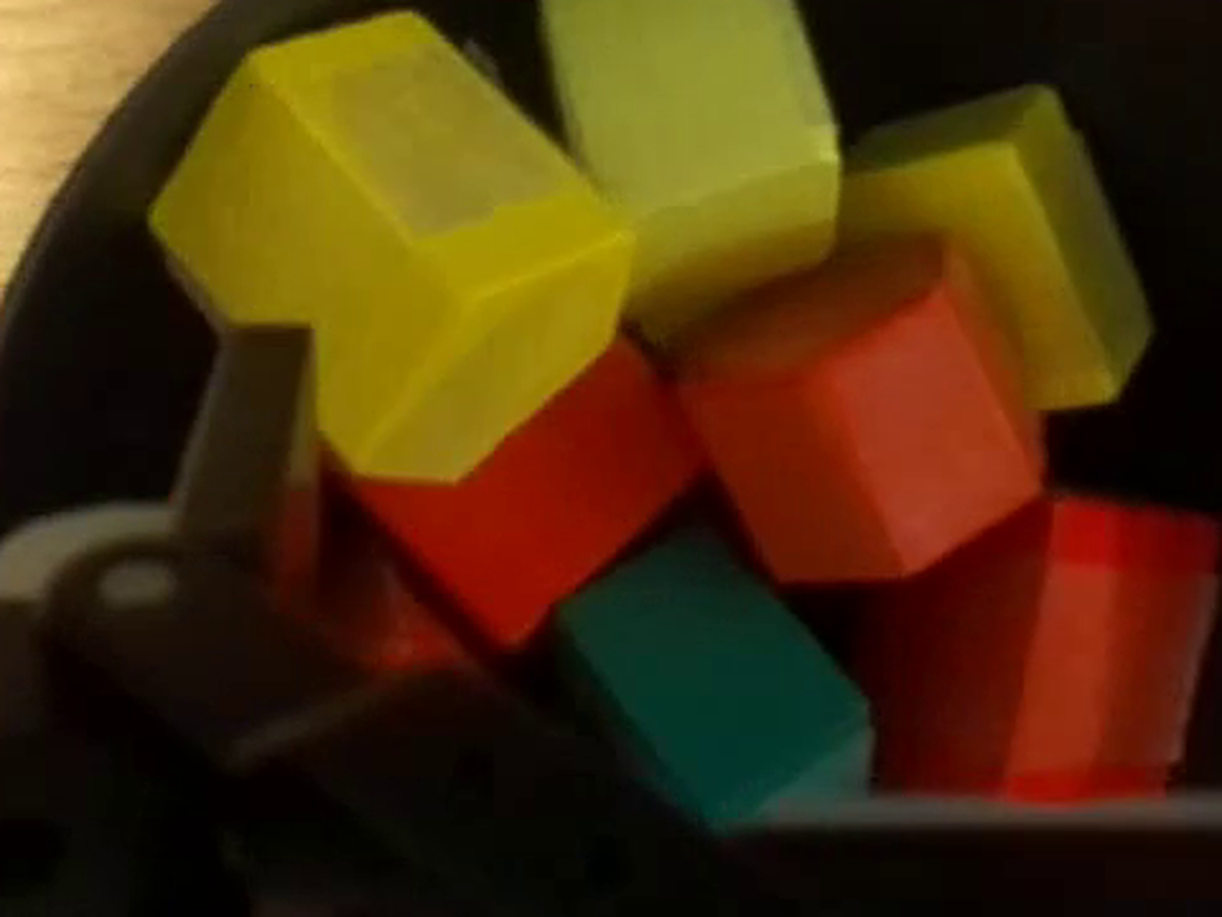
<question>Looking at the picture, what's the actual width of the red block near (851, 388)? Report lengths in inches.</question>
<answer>Maybe 1.4 in.</answer>
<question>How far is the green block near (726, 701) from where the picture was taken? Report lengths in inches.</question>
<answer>8.5 in or so.</answer>
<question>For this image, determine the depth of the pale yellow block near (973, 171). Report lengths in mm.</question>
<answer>I'd say 214 mm.</answer>
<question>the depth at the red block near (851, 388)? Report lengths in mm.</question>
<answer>That's 201 mm.</answer>
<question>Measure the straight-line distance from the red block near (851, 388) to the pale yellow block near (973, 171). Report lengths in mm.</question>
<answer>roughly 32 mm</answer>
